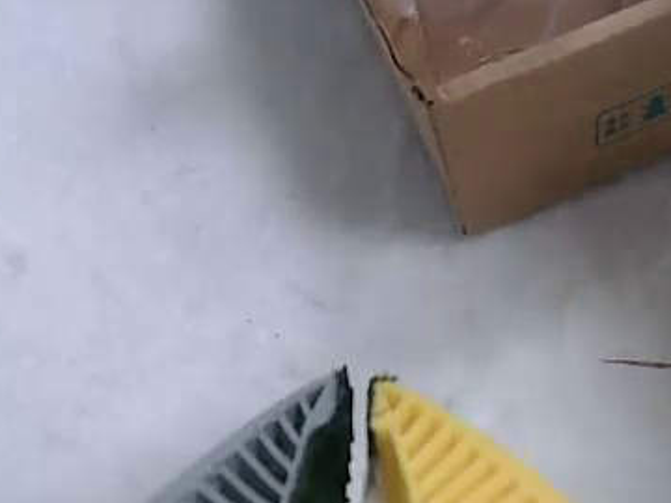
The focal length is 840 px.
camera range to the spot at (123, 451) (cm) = 18.9
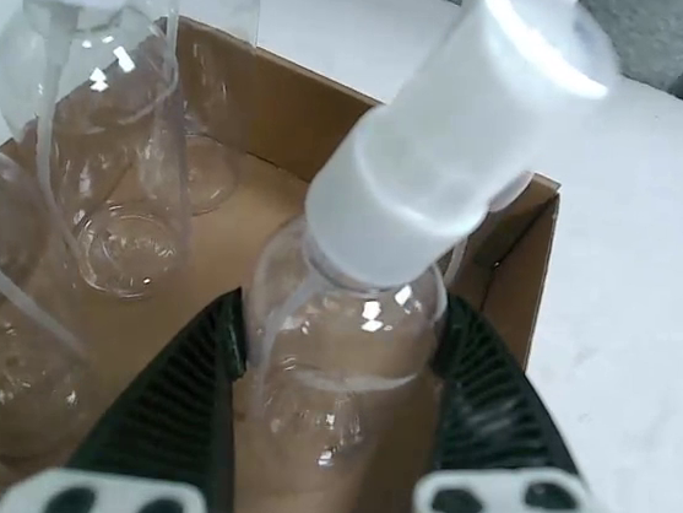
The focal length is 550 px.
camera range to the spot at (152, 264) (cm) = 18.8
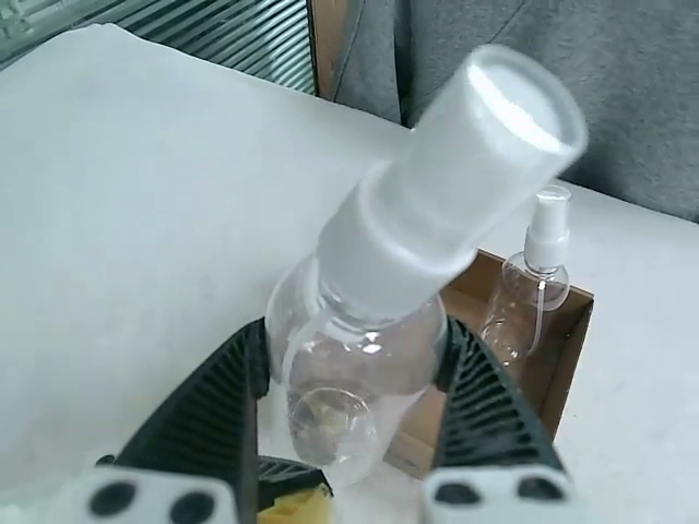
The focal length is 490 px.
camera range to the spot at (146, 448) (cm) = 8.2
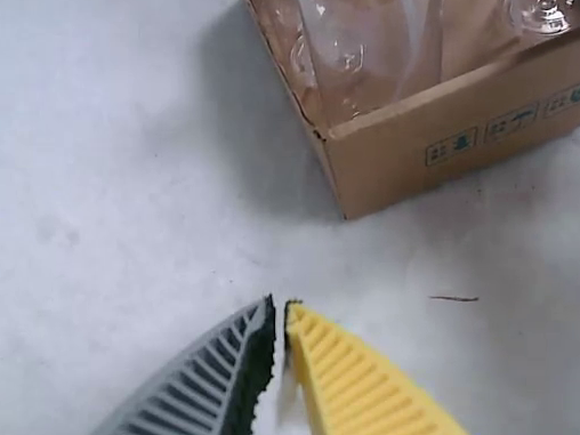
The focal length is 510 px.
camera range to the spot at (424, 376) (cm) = 16.1
